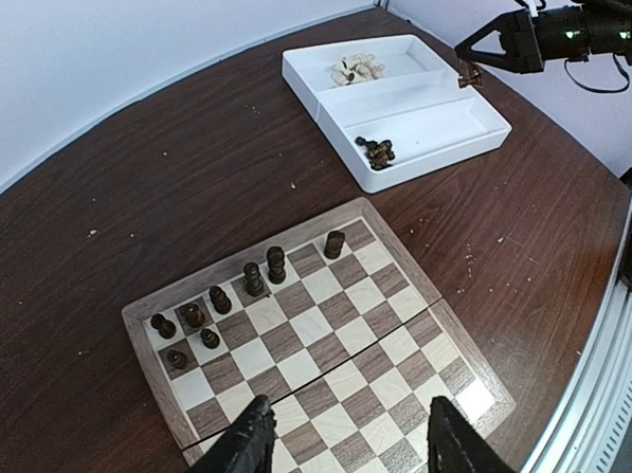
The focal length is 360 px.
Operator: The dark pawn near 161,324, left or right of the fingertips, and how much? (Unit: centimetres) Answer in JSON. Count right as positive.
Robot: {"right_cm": -16.0}
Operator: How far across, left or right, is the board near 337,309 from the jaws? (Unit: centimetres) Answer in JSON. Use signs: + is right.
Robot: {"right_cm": -1.4}
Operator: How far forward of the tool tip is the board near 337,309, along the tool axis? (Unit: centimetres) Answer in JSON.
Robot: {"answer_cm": 20.7}
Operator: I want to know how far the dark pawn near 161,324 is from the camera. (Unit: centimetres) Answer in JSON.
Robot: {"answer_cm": 26.5}
